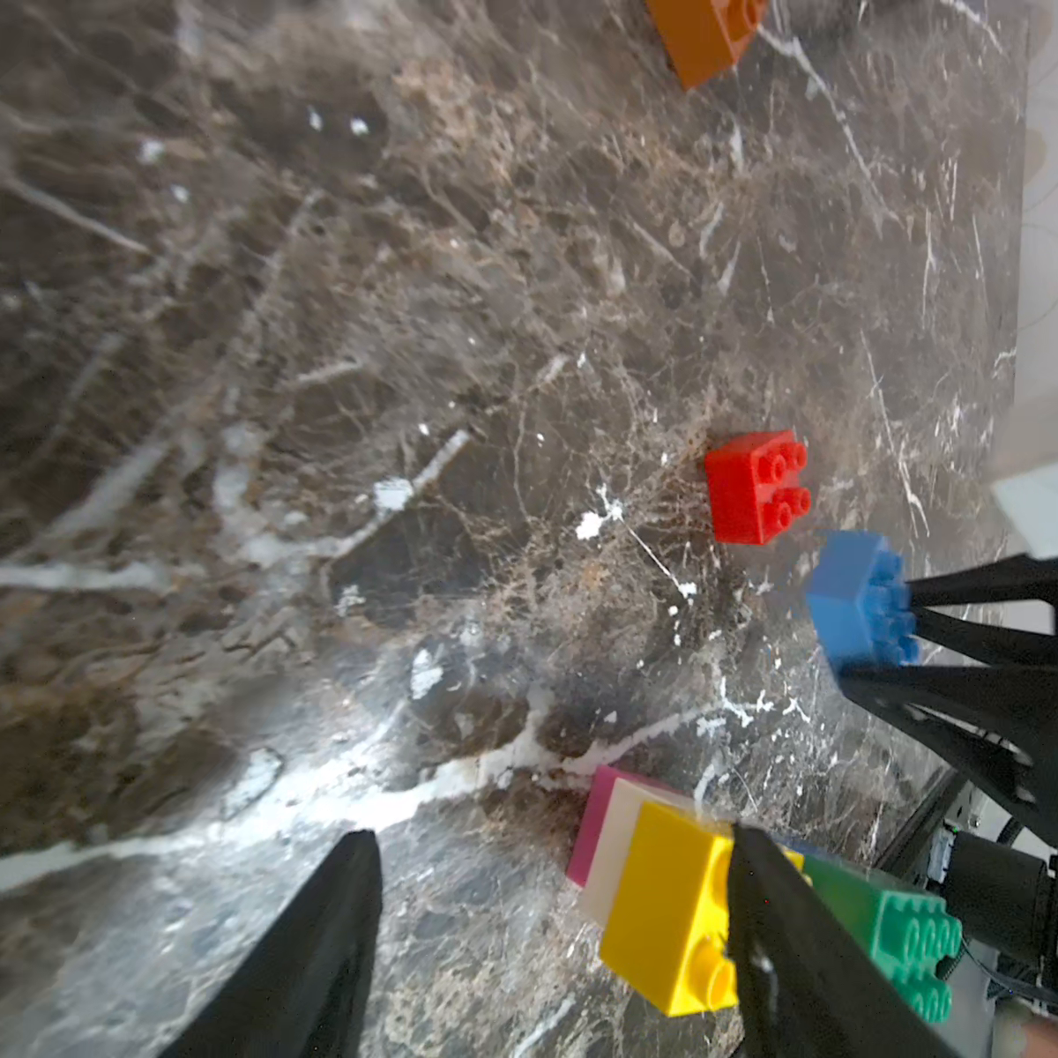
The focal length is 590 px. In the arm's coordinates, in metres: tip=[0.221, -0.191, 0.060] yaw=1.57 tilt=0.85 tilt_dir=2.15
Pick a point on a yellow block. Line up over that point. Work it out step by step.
Yellow block: pixel (667, 927)
Spot straight below the gripper: (390, 763)
Offset right in the image ≈ 0.032 m
Offset up in the image ≈ -0.026 m
Image right, in the arm's axes = (cos(yaw), sin(yaw)) = (cos(1.57), sin(1.57)) = (0.001, 1.000)
Image up, in the arm's axes = (-sin(yaw), cos(yaw)) = (-1.000, 0.001)
Move = offset right * image right + offset up * image up = 0.032 * (0.001, 1.000) + (-0.026) * (-1.000, 0.001) = (0.026, 0.032) m
Goal = tip + move = (0.221, -0.191) + (0.026, 0.032) = (0.247, -0.159) m
Length of the move = sqrt(0.026^2 + 0.032^2) = 0.041 m
Lined up before moving (within 0.02 m)? 0.041 >= 0.02, so no
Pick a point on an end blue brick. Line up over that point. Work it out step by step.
End blue brick: pixel (855, 589)
Spot straight below the gripper: (390, 763)
Offset right in the image ≈ 0.157 m
Offset up in the image ≈ 0.025 m
Image right, in the arm's axes = (cos(yaw), sin(yaw)) = (cos(1.57), sin(1.57)) = (0.001, 1.000)
Image up, in the arm's axes = (-sin(yaw), cos(yaw)) = (-1.000, 0.001)
Move = offset right * image right + offset up * image up = 0.157 * (0.001, 1.000) + 0.025 * (-1.000, 0.001) = (-0.025, 0.157) m
Goal = tip + move = (0.221, -0.191) + (-0.025, 0.157) = (0.196, -0.034) m
Length of the move = sqrt((-0.025)^2 + 0.157^2) = 0.159 m
Lined up before moving (within 0.02 m)? 0.159 >= 0.02, so no
